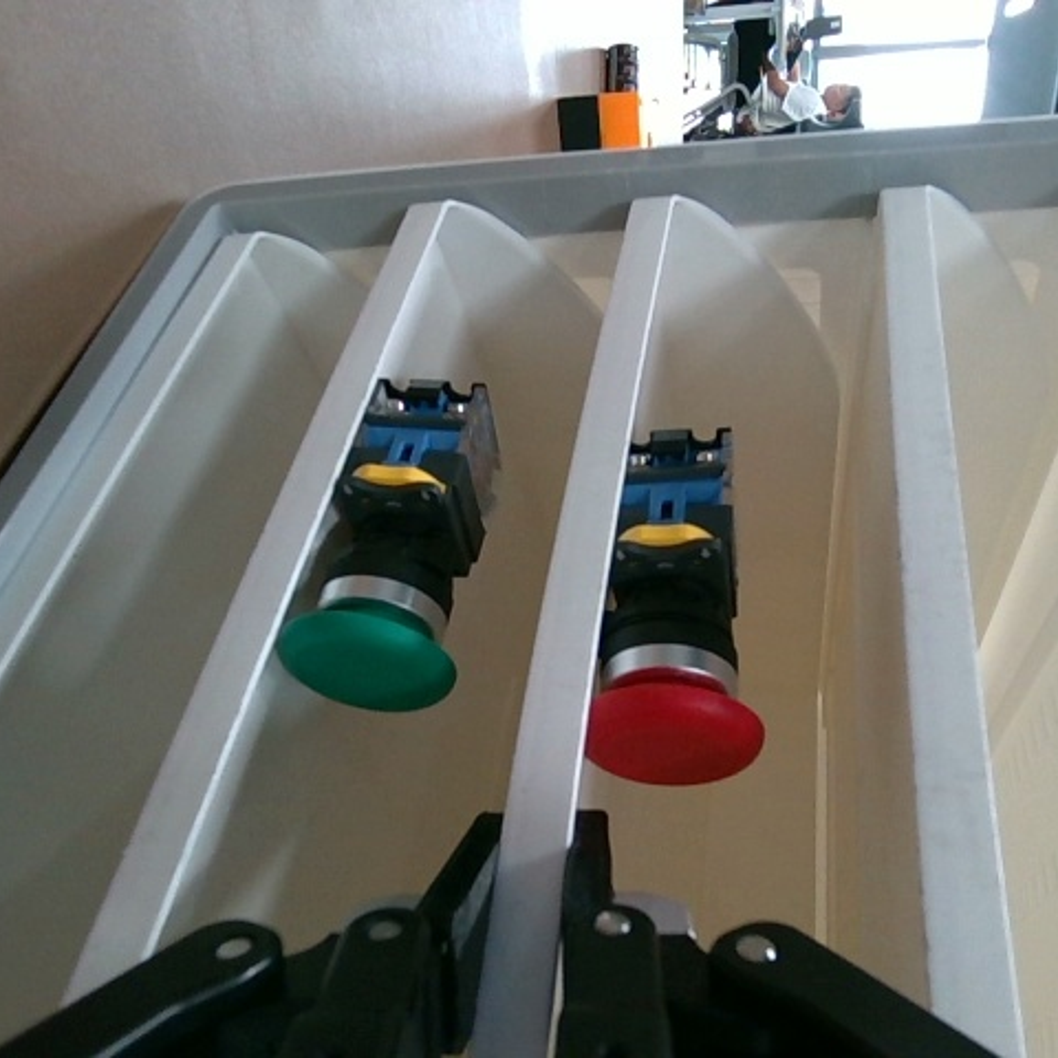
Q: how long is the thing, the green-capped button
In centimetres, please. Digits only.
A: 3.6
